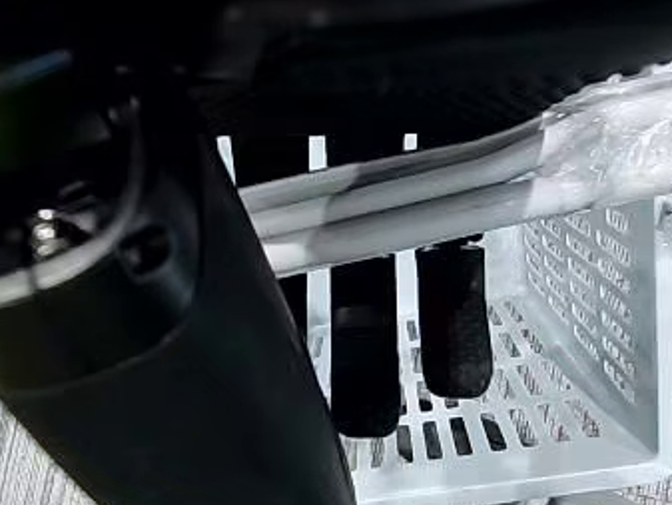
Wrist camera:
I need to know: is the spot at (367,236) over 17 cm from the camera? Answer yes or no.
no
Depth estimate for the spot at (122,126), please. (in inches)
about 2.0 in
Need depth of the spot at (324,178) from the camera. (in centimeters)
about 9.8 cm
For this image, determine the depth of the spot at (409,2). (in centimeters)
about 4.9 cm
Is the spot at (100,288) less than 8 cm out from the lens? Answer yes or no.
yes
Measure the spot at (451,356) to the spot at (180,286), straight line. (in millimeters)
about 82 mm
